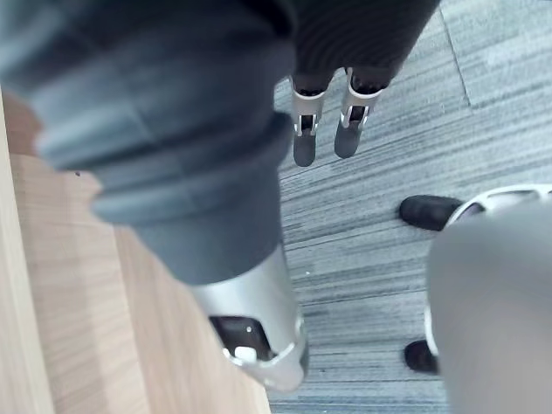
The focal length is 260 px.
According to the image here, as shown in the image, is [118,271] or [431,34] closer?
[431,34]

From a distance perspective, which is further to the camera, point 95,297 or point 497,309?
point 95,297

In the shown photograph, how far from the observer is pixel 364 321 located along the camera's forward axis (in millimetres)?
584

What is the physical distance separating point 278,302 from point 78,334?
777 mm

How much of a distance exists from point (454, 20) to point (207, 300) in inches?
27.26

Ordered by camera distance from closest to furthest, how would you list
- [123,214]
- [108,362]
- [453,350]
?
1. [123,214]
2. [453,350]
3. [108,362]

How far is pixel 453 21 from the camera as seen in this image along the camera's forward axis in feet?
1.72

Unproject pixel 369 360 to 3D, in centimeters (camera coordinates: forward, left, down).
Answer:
(57.8, -20.7, 33.9)

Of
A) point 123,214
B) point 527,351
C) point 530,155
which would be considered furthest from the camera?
point 530,155

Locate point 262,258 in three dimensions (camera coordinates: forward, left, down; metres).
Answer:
(0.077, 0.004, 0.015)

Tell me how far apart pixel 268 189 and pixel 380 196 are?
0.55 m

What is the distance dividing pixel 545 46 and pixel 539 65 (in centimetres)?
3.4

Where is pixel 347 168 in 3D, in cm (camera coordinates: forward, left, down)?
(60.1, -15.9, -8.7)

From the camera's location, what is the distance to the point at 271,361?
0.279 feet

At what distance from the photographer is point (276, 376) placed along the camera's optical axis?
3.79 inches

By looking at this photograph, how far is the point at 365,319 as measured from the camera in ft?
1.91

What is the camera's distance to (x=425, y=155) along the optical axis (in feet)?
1.78

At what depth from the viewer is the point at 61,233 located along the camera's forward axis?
2.140 feet

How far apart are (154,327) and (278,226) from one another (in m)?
0.80

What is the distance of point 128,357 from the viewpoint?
2.348 feet

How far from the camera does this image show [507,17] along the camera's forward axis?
0.49m

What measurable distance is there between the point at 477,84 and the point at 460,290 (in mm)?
531
